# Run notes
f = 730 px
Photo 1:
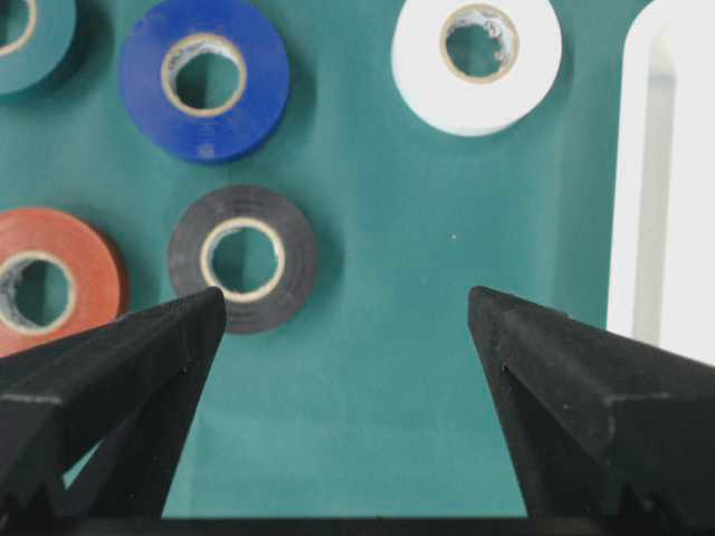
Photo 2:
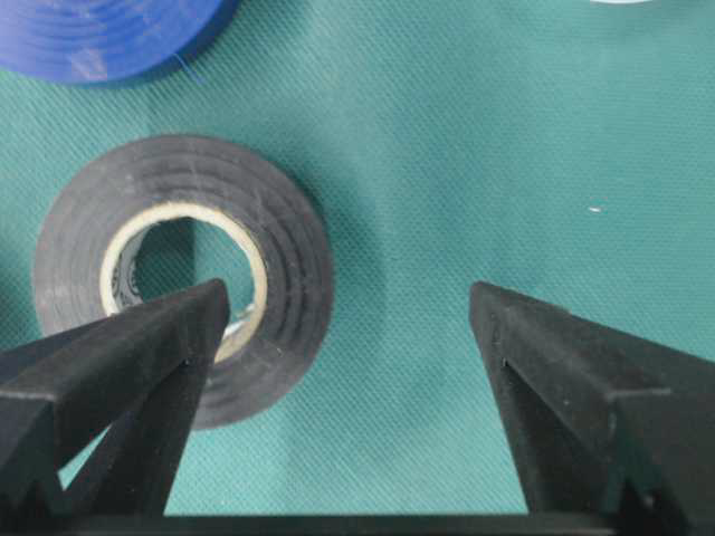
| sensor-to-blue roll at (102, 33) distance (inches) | 5.9 |
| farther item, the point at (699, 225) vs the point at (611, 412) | point at (699, 225) |
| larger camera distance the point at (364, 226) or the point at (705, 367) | point at (364, 226) |
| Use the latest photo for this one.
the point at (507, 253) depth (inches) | 6.9 |
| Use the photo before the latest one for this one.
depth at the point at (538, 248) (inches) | 13.4 |
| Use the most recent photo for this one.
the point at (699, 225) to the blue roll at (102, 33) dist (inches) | 5.6 |
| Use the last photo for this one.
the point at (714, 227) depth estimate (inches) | 6.9 |
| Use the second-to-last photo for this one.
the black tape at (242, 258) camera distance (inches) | 13.2 |
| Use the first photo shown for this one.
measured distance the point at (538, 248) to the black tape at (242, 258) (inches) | 5.4 |
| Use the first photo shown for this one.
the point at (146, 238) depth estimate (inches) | 13.1 |
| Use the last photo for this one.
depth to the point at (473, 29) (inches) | 6.6 |
